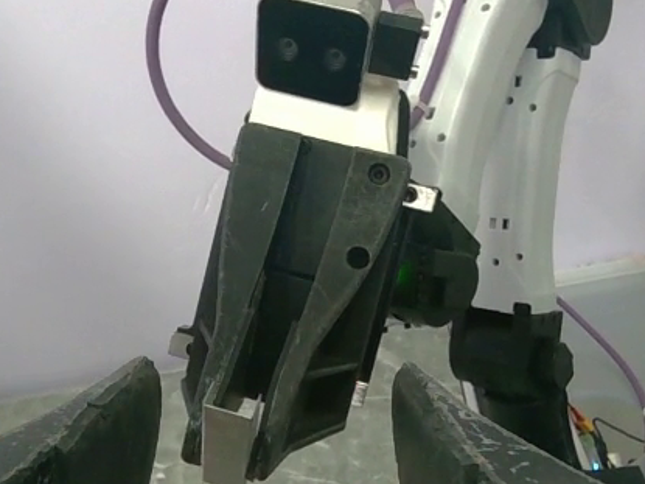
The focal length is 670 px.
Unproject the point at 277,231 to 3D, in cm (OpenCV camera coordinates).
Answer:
(-1.6, -0.3, 23.4)

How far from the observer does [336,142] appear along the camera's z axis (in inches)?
9.62

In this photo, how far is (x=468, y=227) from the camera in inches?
16.08

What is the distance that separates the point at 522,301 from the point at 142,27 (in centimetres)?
49.7

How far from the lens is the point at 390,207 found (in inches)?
9.07

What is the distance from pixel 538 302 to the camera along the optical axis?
1.638ft

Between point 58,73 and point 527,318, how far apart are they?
57.3 centimetres

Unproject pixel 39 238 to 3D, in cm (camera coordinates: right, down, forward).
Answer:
(-36.0, -0.4, 84.4)

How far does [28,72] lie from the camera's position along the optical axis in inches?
29.82

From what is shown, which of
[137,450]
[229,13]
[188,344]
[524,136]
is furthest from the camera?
[229,13]

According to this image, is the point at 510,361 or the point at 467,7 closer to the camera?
the point at 467,7

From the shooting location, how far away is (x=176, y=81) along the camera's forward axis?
75.6cm

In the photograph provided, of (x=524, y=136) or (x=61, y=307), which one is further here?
(x=61, y=307)

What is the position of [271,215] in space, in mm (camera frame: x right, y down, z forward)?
(-17, -9, 227)

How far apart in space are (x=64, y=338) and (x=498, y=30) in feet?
2.361

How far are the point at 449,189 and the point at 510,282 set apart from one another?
0.136 m

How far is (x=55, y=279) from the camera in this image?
0.868 meters

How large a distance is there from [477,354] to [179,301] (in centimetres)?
47.4

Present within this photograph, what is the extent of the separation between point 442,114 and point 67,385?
2.319 ft

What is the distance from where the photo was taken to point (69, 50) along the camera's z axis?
2.449 ft

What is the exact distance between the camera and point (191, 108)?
76.8cm

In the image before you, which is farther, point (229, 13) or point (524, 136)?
point (229, 13)

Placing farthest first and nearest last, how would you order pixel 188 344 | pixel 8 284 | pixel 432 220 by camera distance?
1. pixel 8 284
2. pixel 432 220
3. pixel 188 344
